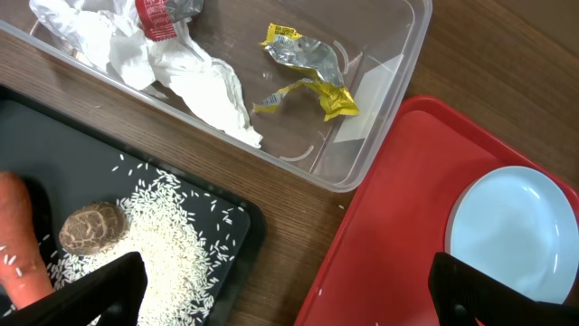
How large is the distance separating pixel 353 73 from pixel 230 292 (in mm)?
262

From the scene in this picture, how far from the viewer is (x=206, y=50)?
292 mm

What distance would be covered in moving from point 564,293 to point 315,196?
1.077ft

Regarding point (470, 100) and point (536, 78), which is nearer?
point (470, 100)

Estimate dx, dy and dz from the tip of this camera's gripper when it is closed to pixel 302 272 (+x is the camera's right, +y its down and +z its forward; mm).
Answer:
(14, 78, 207)

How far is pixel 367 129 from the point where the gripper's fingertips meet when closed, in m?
0.167

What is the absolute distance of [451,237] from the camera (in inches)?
13.07

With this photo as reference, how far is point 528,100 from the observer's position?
38.2cm

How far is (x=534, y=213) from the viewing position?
1.183 ft

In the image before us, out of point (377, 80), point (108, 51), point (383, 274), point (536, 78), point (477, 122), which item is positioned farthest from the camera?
point (536, 78)

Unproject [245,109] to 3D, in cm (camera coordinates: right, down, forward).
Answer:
(-4.3, -5.4, 28.8)

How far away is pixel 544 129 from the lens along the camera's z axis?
0.385 m

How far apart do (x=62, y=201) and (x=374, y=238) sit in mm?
304

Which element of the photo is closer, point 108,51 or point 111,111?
point 108,51

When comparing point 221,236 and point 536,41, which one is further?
point 536,41

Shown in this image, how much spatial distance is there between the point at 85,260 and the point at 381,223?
28.9cm

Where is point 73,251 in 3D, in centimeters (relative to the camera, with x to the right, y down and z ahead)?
(-17.8, 7.2, 23.9)

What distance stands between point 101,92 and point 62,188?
93 millimetres

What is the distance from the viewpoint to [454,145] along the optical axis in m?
0.349

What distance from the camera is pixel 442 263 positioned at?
0.288 ft

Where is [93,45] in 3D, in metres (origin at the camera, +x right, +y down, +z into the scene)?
(-0.141, -0.085, 0.209)

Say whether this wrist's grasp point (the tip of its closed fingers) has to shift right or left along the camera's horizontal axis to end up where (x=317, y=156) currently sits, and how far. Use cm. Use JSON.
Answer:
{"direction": "right", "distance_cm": 3.1}

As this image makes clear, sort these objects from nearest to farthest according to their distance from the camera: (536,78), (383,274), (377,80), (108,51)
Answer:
(108,51) < (377,80) < (383,274) < (536,78)

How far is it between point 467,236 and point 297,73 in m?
0.271

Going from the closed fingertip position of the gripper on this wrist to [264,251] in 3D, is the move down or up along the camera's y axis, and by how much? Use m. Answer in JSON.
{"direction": "down", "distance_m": 0.054}

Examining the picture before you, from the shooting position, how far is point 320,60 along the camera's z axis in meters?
0.279

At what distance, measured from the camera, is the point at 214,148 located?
0.953ft
